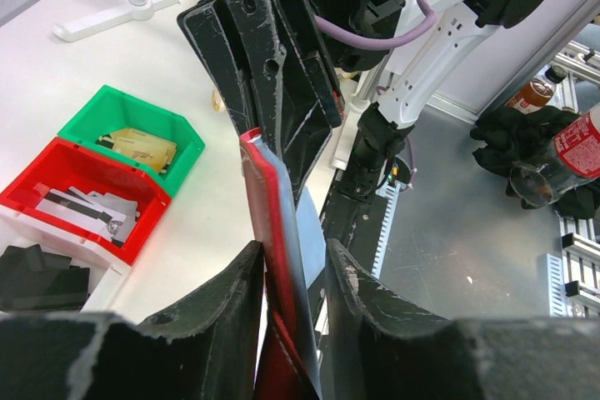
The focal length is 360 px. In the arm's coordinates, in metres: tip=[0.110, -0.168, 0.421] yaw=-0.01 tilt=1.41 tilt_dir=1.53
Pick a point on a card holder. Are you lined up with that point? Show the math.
Card holder: pixel (272, 217)
Spot straight below the gripper: (231, 359)
Error right in the picture ≈ -0.015 m (measured in the arm's xy plane; from this camera angle, the point appears right of the landing spot)
Error up in the picture ≈ -0.007 m (measured in the arm's xy plane; from this camera angle, the point appears above the landing spot)
Picture right, in the arm's axes = (cos(yaw), sin(yaw)) = (cos(-0.01), sin(-0.01)) = (1.000, -0.010)
Picture up, in the arm's axes = (-sin(yaw), cos(yaw)) = (0.010, 1.000)
Move = error right × picture right + error up × picture up = -0.015 × (1.000, -0.010) + (-0.007) × (0.010, 1.000) = (-0.015, -0.007) m
New position = tip + move = (0.110, -0.168) + (-0.015, -0.007) = (0.095, -0.175) m
Distance to move = √((-0.015)² + (-0.007)²) = 0.017 m
Lined up (within 0.02 m)? 0.017 < 0.02, so yes
